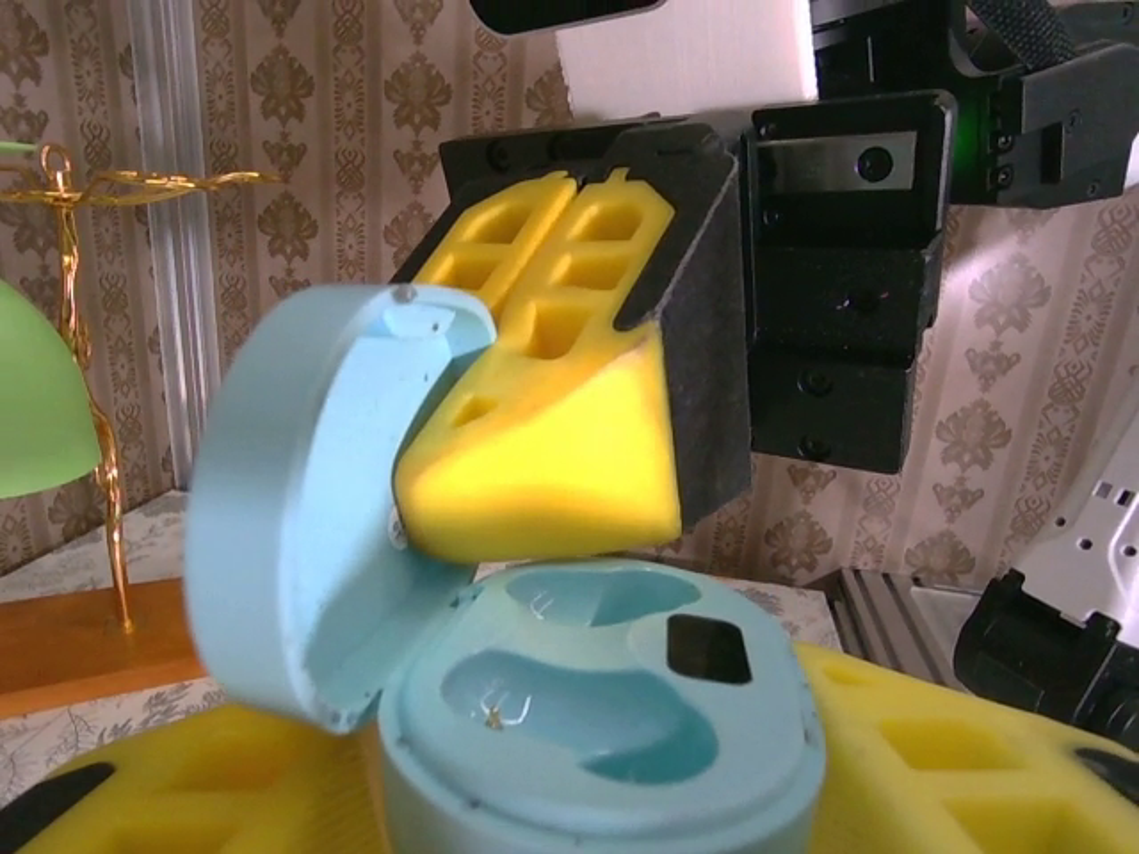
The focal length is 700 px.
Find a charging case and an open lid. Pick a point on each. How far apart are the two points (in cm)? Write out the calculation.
Charging case: at (607, 712), depth ≈ 6.6 cm
Open lid: at (285, 534), depth ≈ 6.3 cm
Offset in the image plane ≈ 3.4 cm
Depth offset = 6.6 - 6.3 = 0.3 cm
Total distance = sqrt(offset in the image plane^2 + depth offset^2) = sqrt(3.4^2 + 0.3^2) = 3.4 cm
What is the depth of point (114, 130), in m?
0.655
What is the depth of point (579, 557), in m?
0.097
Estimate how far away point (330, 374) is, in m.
0.068
